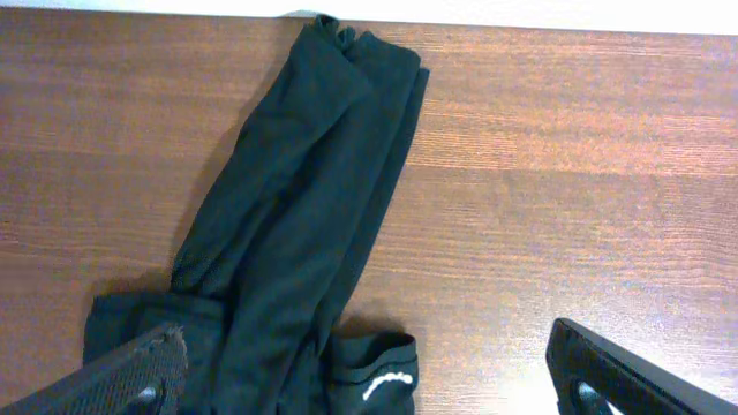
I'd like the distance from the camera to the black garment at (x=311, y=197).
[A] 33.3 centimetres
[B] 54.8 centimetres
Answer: A
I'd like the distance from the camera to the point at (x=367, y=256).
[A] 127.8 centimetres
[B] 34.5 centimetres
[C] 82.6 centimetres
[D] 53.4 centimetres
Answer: B
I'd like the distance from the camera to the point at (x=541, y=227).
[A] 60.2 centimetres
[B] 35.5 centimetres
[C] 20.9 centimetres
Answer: B
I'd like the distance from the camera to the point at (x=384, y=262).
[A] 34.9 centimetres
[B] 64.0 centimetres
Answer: A
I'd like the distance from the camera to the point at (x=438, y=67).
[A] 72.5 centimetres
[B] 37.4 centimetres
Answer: B
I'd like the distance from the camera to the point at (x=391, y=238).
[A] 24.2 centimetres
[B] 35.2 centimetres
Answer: B
